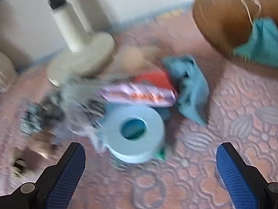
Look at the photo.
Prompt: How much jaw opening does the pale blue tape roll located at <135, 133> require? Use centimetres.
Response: Measured across, the pale blue tape roll located at <135, 133> comes to 6.9 cm.

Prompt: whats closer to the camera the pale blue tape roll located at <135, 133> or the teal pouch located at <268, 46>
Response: In the comparison between the pale blue tape roll located at <135, 133> and the teal pouch located at <268, 46>, the closer to the camera is the pale blue tape roll.

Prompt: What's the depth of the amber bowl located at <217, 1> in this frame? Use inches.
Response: Measured from the camera, the amber bowl located at <217, 1> is 12.9 in away.

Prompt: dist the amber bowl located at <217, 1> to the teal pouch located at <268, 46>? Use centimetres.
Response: The distance separating the amber bowl located at <217, 1> and the teal pouch located at <268, 46> is roughly 12.6 cm.

